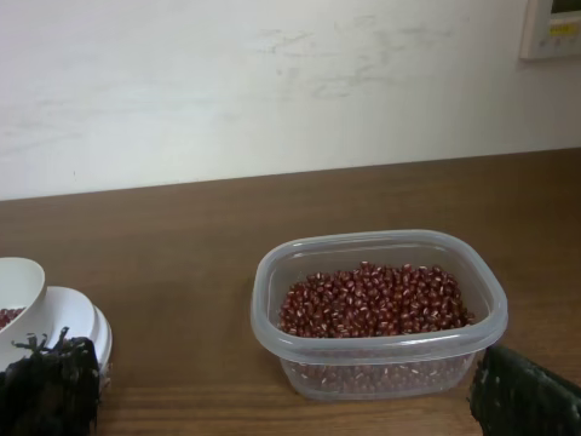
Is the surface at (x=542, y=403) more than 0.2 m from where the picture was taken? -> No
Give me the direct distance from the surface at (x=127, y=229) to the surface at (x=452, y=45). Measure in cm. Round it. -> 51 cm
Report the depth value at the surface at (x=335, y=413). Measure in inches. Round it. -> 10 in
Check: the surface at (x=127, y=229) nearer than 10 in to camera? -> No
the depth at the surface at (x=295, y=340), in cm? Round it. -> 23 cm
